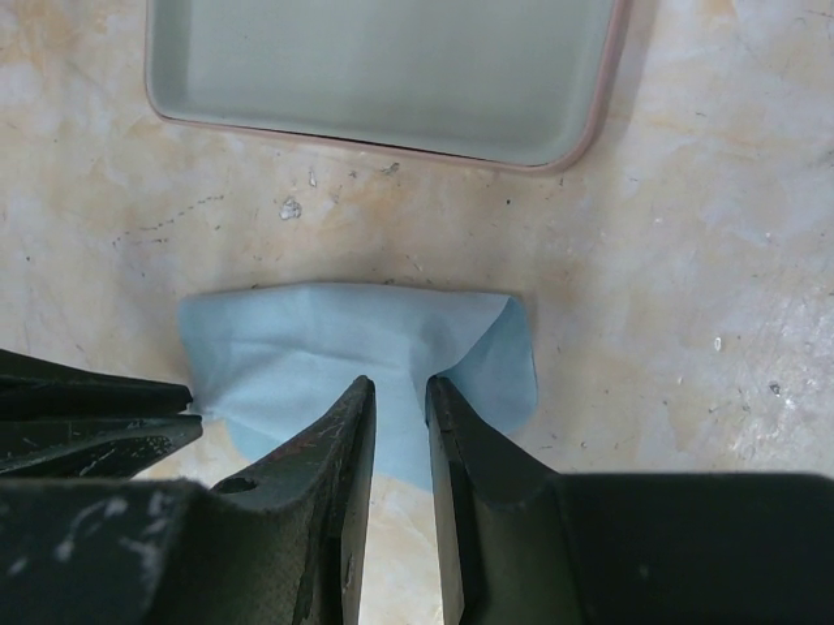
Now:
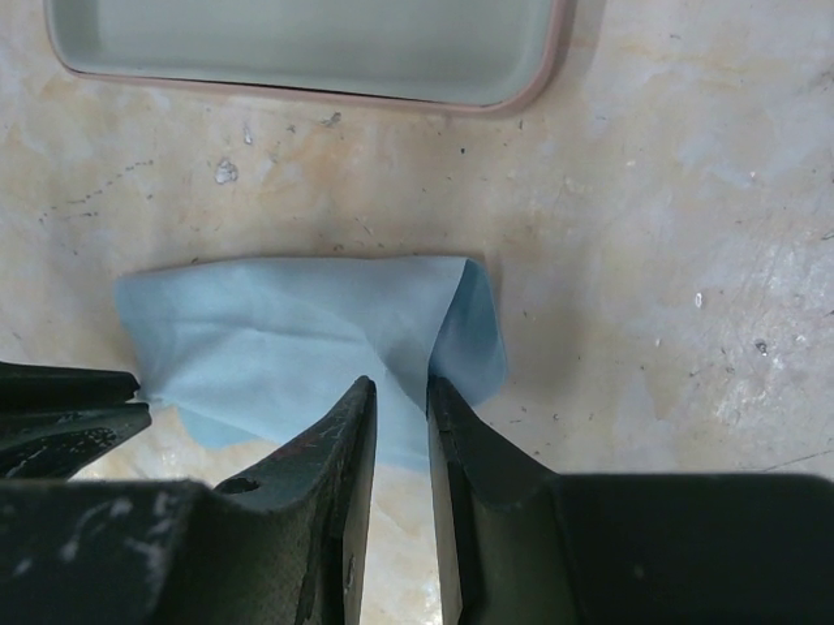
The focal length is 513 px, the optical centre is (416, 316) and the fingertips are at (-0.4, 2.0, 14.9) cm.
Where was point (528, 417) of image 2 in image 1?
[558, 444]
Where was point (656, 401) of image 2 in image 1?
[677, 434]
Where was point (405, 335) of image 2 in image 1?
[443, 362]
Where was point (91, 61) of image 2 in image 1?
[178, 109]
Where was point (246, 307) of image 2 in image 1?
[300, 331]
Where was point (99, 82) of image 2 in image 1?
[182, 126]
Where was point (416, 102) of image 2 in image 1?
[469, 159]
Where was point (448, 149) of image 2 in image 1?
[495, 199]
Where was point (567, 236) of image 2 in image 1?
[599, 281]
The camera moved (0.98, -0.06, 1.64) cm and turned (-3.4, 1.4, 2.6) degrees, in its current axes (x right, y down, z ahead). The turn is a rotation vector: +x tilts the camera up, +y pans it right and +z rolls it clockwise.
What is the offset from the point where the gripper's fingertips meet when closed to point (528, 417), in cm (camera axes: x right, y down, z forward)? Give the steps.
Match in image 1: (558, 444)
Lens distortion: small
Corrected for the turn = (558, 444) rotated by (3.4, -1.4, -2.6) degrees = (548, 405)
Parallax in x = 548 − 528 = 20 px
Pixels from centre = 548 − 416 = 132 px
Depth = (focal length × move right − pixels from centre × move ahead) ÷ parallax = (513 × 0.98 − 132 × 1.64) ÷ 20 = (502.74 − 216.48) ÷ 20 = 286.26 ÷ 20 = 14.3 cm
Right of the camera = (x − centre x) × depth ÷ focal length = (528 − 416) × 14.3 ÷ 513 = 3.1 cm
Down from the camera = (y − centre y) × depth ÷ focal length = (417 − 316) × 14.3 ÷ 513 = 2.8 cm
Offset = (right, down, depth) − fingertips = (3.1, 2.8, 14.3) − (-0.4, 2.0, 14.9) = (3.5, 0.8, -0.6) cm
If I closed now, would that point be between the fingertips? maybe
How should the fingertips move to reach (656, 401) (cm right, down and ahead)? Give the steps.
Match in image 1: (677, 434)
Lens distortion: small
Corrected for the turn = (677, 434) rotated by (3.4, -1.4, -2.6) degrees = (663, 390)
Parallax in y = 390 − 401 = -11 px
Pixels from centre = 390 − 316 = 74 px
Depth = (focal length × move down − pixels from centre × move ahead) ÷ parallax = (513 × (-0.06) − 74 × 1.64) ÷ (-11) = (-30.78 − 121.36) ÷ (-11) = -152.14 ÷ (-11) = 13.8 cm
Right of the camera = (x − centre x) × depth ÷ focal length = (656 − 416) × 13.8 ÷ 513 = 6.5 cm
Down from the camera = (y − centre y) × depth ÷ focal length = (401 − 316) × 13.8 ÷ 513 = 2.3 cm
Offset = (right, down, depth) − fingertips = (6.5, 2.3, 13.8) − (-0.4, 2.0, 14.9) = (6.9, 0.3, -1.1) cm
If I closed now, would that point be between the fingertips? no
